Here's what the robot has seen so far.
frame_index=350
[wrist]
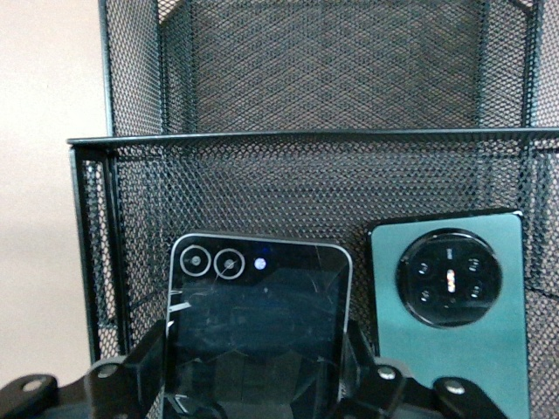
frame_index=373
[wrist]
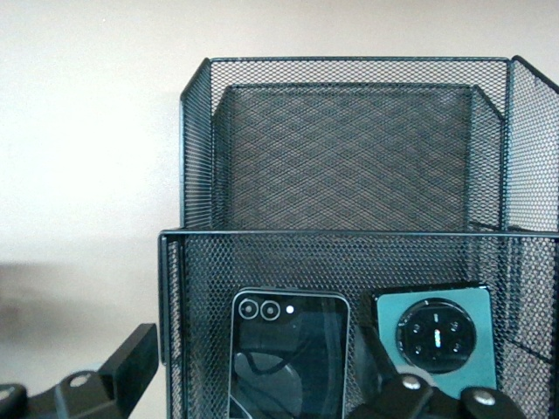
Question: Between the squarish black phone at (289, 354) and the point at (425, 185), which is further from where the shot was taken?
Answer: the point at (425, 185)

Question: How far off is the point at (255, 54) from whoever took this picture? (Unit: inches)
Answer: about 13.6 inches

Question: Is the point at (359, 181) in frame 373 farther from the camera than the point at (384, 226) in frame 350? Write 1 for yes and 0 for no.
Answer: 1

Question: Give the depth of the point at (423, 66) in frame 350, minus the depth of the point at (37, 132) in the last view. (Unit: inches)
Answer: -3.1 inches

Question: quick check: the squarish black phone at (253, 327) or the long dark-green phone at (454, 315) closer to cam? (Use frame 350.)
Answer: the squarish black phone

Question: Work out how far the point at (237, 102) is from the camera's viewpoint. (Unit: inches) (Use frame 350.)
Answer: about 11.3 inches

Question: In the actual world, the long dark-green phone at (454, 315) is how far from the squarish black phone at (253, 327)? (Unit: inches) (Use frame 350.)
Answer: about 3.8 inches

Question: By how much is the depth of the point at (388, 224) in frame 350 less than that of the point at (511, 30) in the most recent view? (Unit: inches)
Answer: 6.7 inches

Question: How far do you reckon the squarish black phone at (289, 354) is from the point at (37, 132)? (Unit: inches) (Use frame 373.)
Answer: about 13.7 inches

